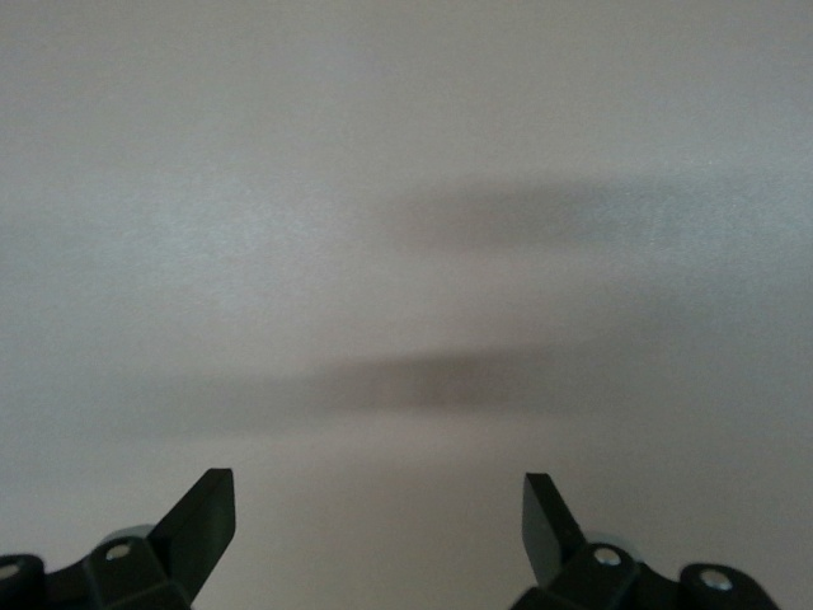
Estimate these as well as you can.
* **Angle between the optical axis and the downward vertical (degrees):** 8°
